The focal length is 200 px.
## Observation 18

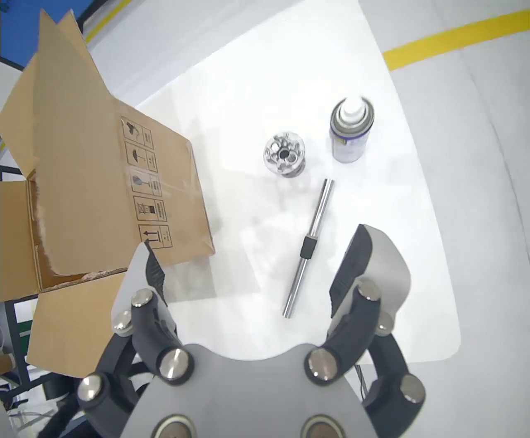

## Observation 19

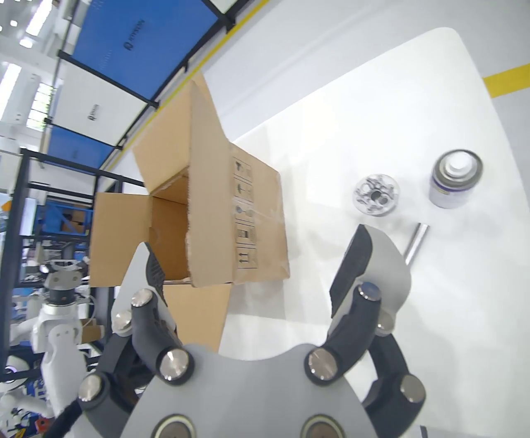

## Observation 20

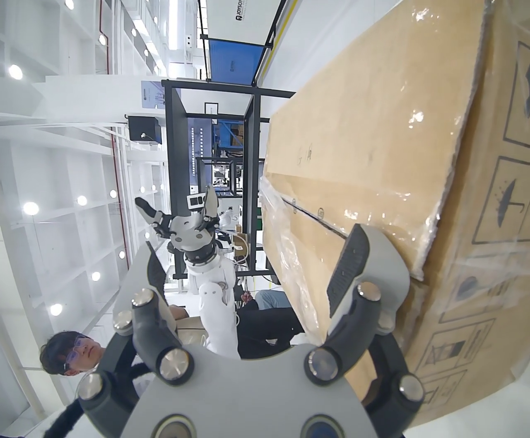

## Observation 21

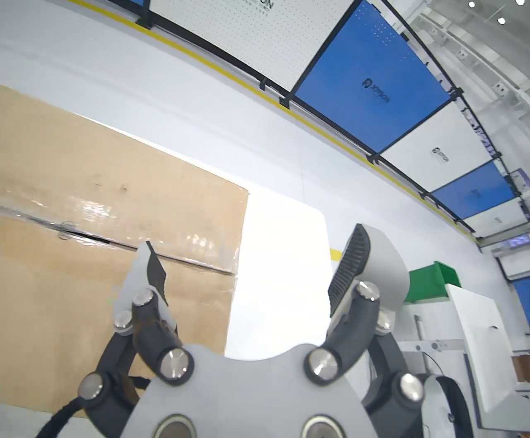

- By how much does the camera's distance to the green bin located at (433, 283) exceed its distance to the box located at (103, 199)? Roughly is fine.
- It's 1130 mm farther away.
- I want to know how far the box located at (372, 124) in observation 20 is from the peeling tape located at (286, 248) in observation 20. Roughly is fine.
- Roughly 163 mm in a straight line.
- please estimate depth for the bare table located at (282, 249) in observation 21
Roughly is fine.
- Close to 469 mm.
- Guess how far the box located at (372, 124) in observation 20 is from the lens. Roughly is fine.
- About 101 mm.
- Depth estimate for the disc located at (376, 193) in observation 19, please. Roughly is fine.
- About 279 mm.
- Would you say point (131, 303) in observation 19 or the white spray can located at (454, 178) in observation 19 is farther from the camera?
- The white spray can located at (454, 178) in observation 19 sits farther back.
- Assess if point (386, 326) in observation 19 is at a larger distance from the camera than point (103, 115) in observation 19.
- No.
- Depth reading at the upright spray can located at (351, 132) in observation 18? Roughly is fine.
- 208 mm or so.
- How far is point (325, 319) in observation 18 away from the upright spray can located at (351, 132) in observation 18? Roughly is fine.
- Around 265 mm.
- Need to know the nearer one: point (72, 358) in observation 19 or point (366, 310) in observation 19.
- It's point (366, 310) in observation 19.
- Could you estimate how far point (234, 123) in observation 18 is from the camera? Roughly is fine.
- It's roughly 366 mm from the lens.
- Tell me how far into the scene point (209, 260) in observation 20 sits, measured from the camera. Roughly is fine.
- I'd say 396 mm.
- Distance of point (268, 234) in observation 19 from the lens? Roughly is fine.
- Looks like 379 mm.
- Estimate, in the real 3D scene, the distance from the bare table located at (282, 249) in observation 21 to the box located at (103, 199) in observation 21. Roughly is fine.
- 357 mm or so.
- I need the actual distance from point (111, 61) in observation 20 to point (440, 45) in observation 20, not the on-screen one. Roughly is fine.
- Close to 5680 mm.
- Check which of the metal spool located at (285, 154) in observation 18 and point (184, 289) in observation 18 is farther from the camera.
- Farther: point (184, 289) in observation 18
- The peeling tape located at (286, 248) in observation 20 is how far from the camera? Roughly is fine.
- Roughly 237 mm.
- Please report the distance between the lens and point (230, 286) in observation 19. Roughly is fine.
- The depth is 297 mm.
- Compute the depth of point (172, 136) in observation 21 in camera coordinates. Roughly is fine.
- Point (172, 136) in observation 21 sits about 1246 mm away.
